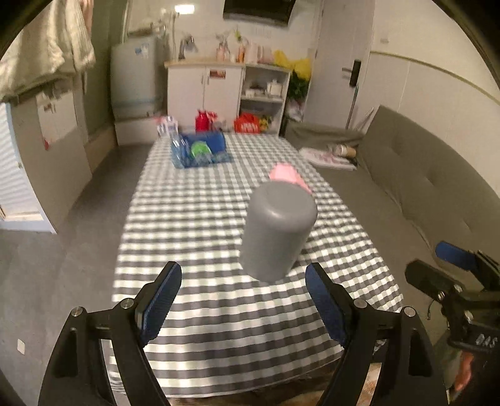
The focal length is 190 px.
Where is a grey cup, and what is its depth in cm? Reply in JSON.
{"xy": [277, 230], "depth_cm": 16.4}
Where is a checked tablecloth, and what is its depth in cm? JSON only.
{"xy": [200, 219], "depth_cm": 28.2}
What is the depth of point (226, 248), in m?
0.249
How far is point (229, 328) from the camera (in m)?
0.172
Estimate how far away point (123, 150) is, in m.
1.528
